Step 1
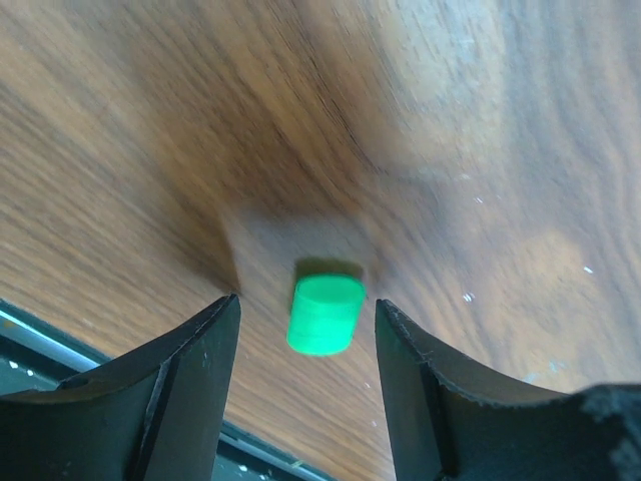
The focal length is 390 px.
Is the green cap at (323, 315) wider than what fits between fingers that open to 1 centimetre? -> yes
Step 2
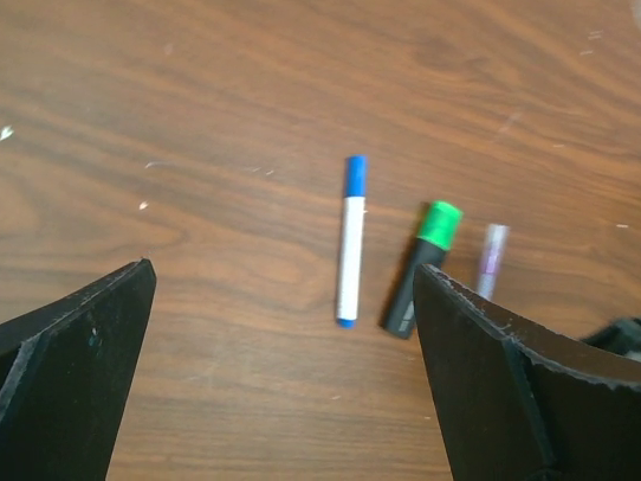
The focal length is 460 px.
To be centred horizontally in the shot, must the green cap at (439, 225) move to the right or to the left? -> left
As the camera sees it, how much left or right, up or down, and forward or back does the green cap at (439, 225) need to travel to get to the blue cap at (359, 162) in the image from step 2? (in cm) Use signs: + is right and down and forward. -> [-6.2, -4.7, -1.1]
